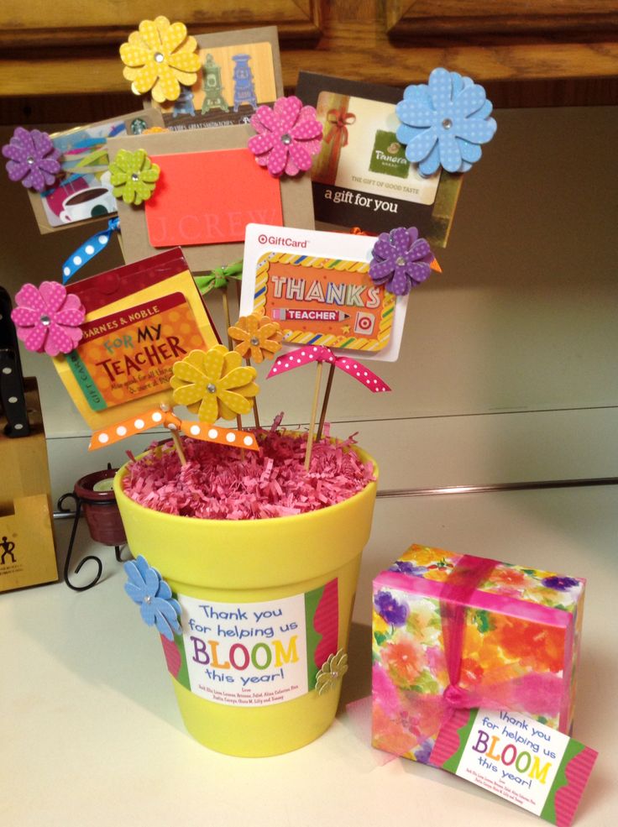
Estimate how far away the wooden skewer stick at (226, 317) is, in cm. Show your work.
Opposite edges: (224, 286), (229, 349)
Actual size: about 5.7 cm
Size in the image = sqrt((229 - 224)^2 + (349 - 286)^2) = 63 px
Focal length: about 760 px
Depth = focal length * actual size / size in the image = 760 * 5.7 / 63 = 68.8 cm
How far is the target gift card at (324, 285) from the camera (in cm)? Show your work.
Opposite edges: (240, 284), (408, 302)
Actual size: about 14.5 cm
Size in the image = sqrt((408 - 240)^2 + (302 - 284)^2) = 169 px
Depth = focal length * actual size / size in the image = 760 * 14.5 / 169 = 65.2 cm
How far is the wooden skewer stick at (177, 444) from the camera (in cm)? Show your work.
Opposite edges: (173, 428), (183, 466)
Actual size: about 3.4 cm
Size in the image = sqrt((183 - 173)^2 + (466 - 428)^2) = 39 px
Depth = focal length * actual size / size in the image = 760 * 3.4 / 39 = 66.3 cm
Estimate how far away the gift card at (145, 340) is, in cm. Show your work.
Opposite edges: (54, 367), (207, 310)
Actual size: about 13.6 cm
Size in the image = sqrt((207 - 54)^2 + (367 - 310)^2) = 163 px
Depth = focal length * actual size / size in the image = 760 * 13.6 / 163 = 63.4 cm
